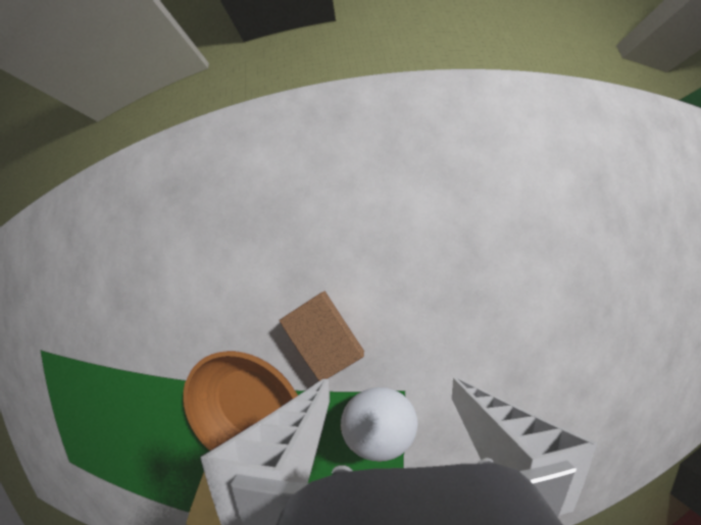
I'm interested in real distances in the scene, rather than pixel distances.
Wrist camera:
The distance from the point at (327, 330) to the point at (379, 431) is 9.4 cm.
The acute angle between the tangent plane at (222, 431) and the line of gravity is 46°.
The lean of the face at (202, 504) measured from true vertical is 31°.
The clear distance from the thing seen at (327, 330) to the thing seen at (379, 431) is 2.5 cm.
